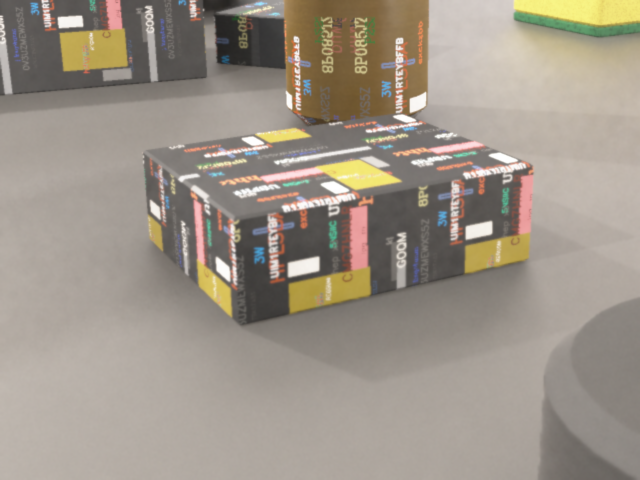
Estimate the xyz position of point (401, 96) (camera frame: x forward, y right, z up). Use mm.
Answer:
(442, 34, 61)

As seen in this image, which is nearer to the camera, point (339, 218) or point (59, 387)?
point (59, 387)

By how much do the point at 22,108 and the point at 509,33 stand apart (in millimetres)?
320

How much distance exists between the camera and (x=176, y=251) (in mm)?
303

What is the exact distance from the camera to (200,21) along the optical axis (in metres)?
0.55

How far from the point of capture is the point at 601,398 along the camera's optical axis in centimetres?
15.8

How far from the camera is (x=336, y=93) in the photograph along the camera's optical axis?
437 mm

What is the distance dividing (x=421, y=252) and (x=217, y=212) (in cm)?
5.8

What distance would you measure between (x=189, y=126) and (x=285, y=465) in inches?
10.88

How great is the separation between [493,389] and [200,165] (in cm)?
11.2

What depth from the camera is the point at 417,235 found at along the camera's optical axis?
283 mm

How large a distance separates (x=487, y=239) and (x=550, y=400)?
132 mm

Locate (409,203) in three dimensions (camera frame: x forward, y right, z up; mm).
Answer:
(278, 24, 10)

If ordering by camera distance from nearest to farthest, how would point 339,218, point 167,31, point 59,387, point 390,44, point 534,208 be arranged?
point 59,387 → point 339,218 → point 534,208 → point 390,44 → point 167,31

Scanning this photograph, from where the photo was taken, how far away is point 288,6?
0.44 m

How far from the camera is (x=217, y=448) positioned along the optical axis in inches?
8.37

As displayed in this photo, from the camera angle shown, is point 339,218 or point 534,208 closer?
point 339,218

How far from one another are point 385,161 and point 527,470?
0.12m

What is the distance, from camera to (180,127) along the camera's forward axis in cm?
46.0

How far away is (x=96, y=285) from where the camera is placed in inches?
11.57

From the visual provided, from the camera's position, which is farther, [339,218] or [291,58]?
[291,58]

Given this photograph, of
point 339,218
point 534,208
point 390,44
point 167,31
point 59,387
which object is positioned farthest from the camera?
point 167,31

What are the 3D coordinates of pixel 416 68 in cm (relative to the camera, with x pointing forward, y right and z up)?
(44.4, 4.1, 7.3)
